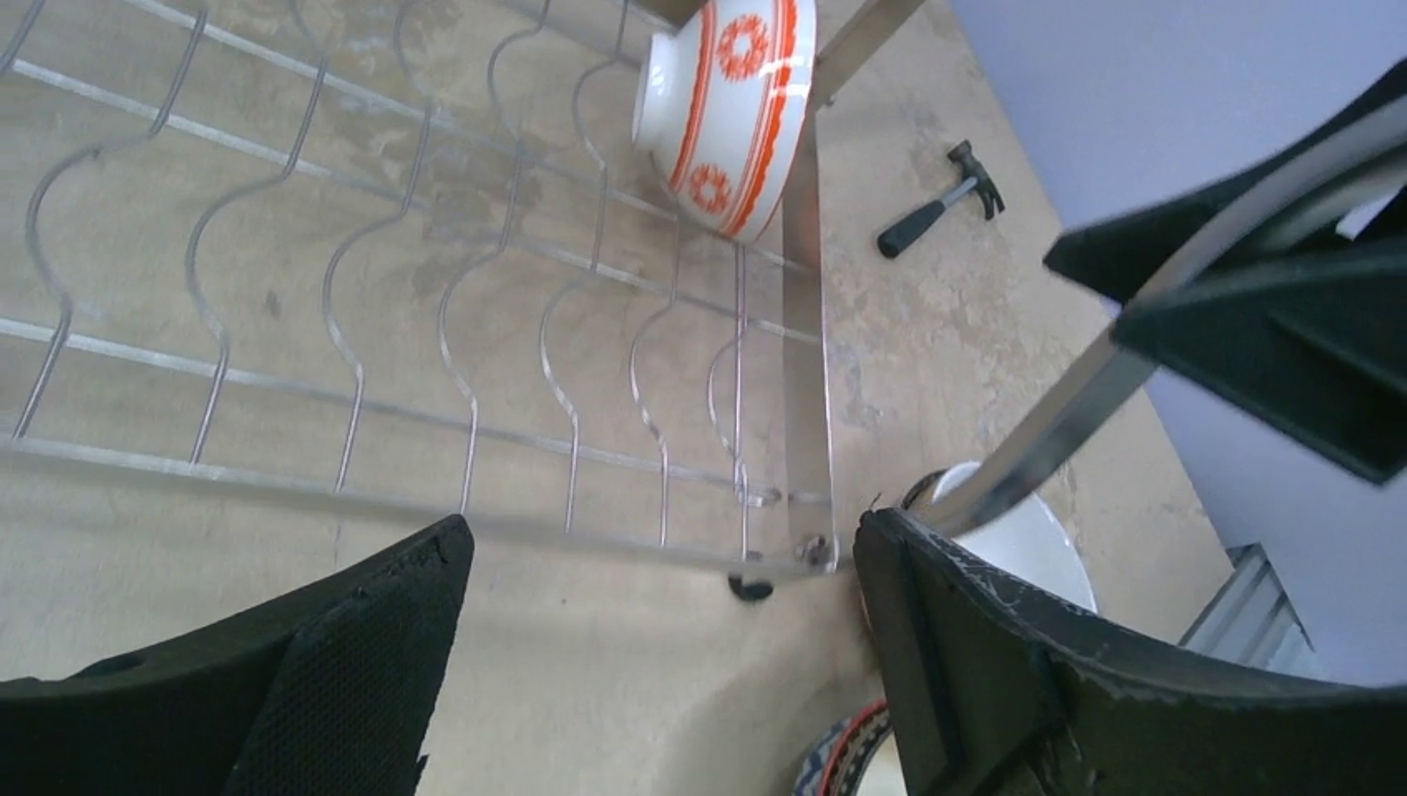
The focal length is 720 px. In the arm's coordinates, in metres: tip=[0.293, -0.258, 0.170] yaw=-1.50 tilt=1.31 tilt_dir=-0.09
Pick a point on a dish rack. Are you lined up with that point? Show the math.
Dish rack: pixel (374, 307)
Where the gripper would land, going straight down: (478, 621)
Offset right in the picture ~ -0.060 m
Offset up in the picture ~ 0.120 m
Picture right, in the arm's axes = (cos(yaw), sin(yaw)) = (cos(-1.50), sin(-1.50)) = (0.071, -0.997)
Picture up, in the arm's axes = (-sin(yaw), cos(yaw)) = (0.997, 0.071)
Move = offset right * picture right + offset up * picture up = -0.060 * (0.071, -0.997) + 0.120 * (0.997, 0.071) = (0.115, 0.068) m
Target = tip + move = (0.293, -0.258) + (0.115, 0.068) = (0.408, -0.190) m
Length of the move = sqrt(0.115**2 + 0.068**2) = 0.134 m
Lined up (within 0.02 m)? 0.134 >= 0.02, so no
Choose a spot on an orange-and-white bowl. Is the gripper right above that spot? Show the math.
Orange-and-white bowl: pixel (725, 73)
Where the gripper would land, going straight down: (478, 621)
Offset right in the picture ~ 0.037 m
Offset up in the picture ~ 0.192 m
Picture right, in the arm's axes = (cos(yaw), sin(yaw)) = (cos(-1.50), sin(-1.50)) = (0.071, -0.997)
Picture up, in the arm's axes = (-sin(yaw), cos(yaw)) = (0.997, 0.071)
Move = offset right * picture right + offset up * picture up = 0.037 * (0.071, -0.997) + 0.192 * (0.997, 0.071) = (0.194, -0.023) m
Target = tip + move = (0.293, -0.258) + (0.194, -0.023) = (0.487, -0.281) m
Length of the move = sqrt(0.194**2 + (-0.023)**2) = 0.195 m
Lined up (within 0.02 m)? 0.195 >= 0.02, so no
